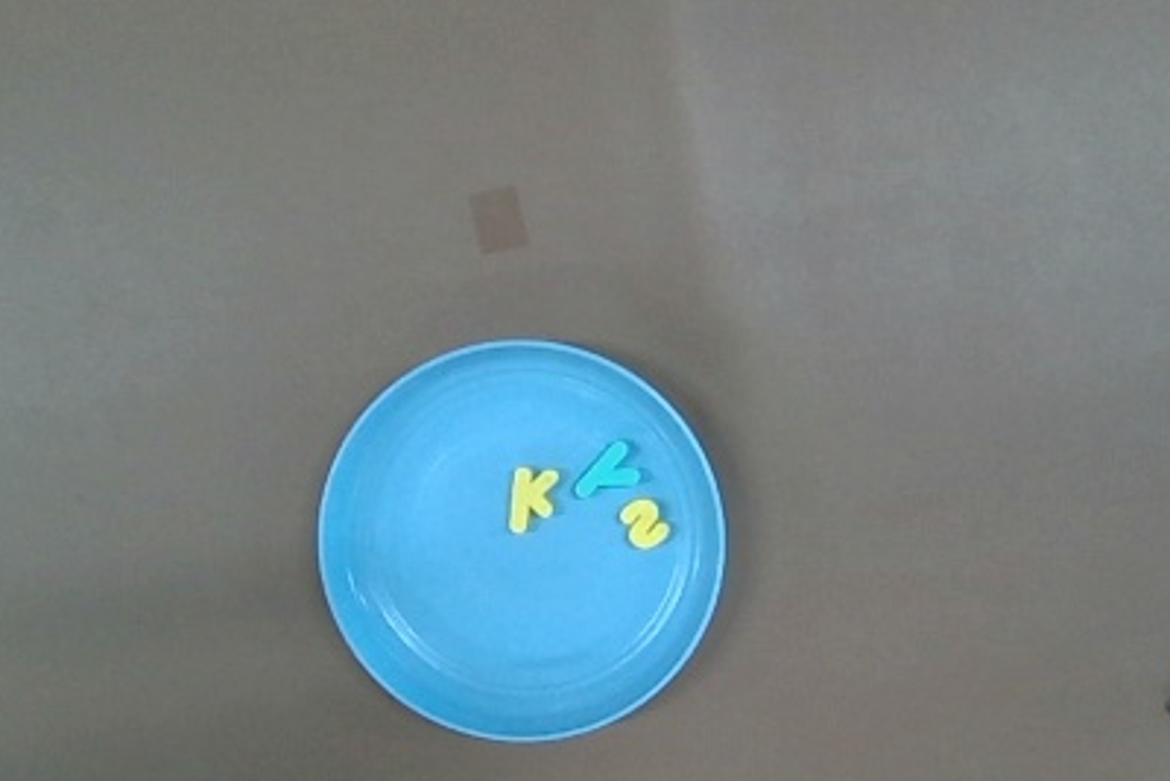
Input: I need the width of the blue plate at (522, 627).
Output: 196 millimetres
